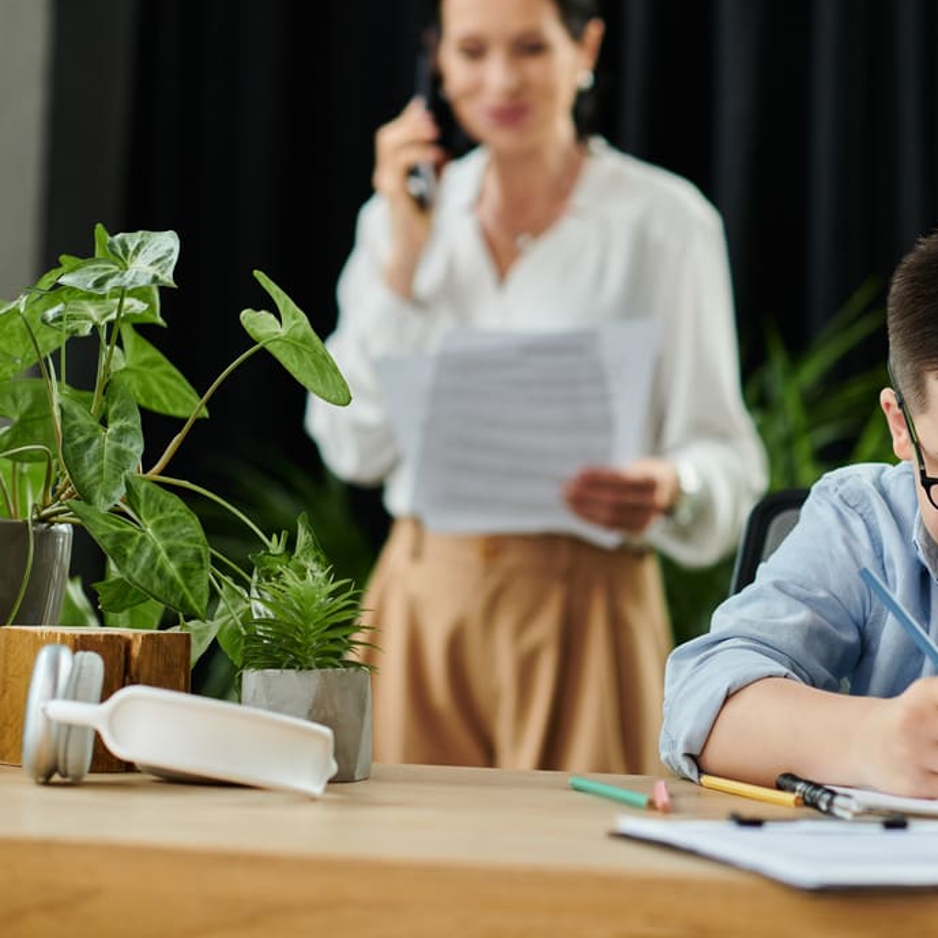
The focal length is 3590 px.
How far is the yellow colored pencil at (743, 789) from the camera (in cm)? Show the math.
Edges: (697, 782), (803, 802)
Physical size parallel to the image plane ≈ 5.6 cm
Apparent size = √((803 - 697)² + (802 - 782)²) = 108 px
Distance from the camera = focal length · physical size / apparent size = 3590 · 5.6 / 108 = 186.1 cm
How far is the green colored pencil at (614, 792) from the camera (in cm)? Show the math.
Edges: (568, 781), (650, 803)
Physical size parallel to the image plane ≈ 4.3 cm
Apparent size = √((650 - 568)² + (803 - 781)²) = 85 px
Distance from the camera = focal length · physical size / apparent size = 3590 · 4.3 / 85 = 181.6 cm
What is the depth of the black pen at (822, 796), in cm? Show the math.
Edges: (776, 779), (859, 814)
Physical size parallel to the image plane ≈ 4.6 cm
Apparent size = √((859 - 776)² + (814 - 779)²) = 90 px
Distance from the camera = focal length · physical size / apparent size = 3590 · 4.6 / 90 = 183.5 cm
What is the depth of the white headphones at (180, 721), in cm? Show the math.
Edges: (25, 715), (331, 730)
Physical size parallel to the image plane ≈ 15.2 cm
Apparent size = √((331 - 25)² + (730 - 715)²) = 306 px
Distance from the camera = focal length · physical size / apparent size = 3590 · 15.2 / 306 = 178.3 cm
